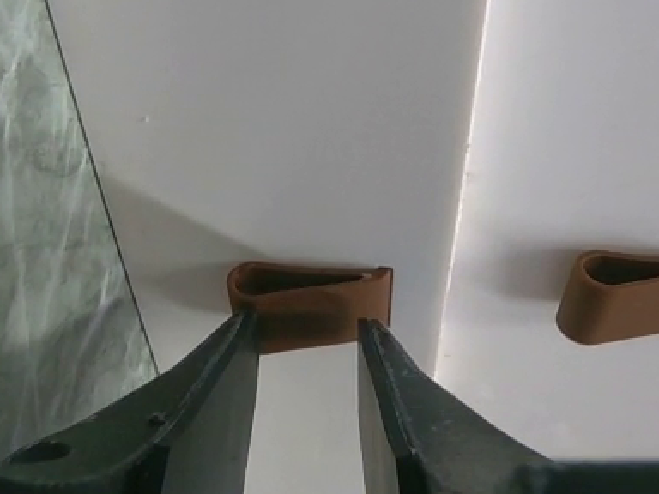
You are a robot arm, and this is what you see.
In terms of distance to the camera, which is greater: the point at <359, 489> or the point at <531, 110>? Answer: point at <359, 489>
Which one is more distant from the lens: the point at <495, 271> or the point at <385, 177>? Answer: point at <495, 271>
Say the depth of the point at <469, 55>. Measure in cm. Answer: 11.5
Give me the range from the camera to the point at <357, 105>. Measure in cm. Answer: 12.2
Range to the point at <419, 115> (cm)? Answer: 12.3
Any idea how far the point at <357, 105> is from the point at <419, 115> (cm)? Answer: 1.1
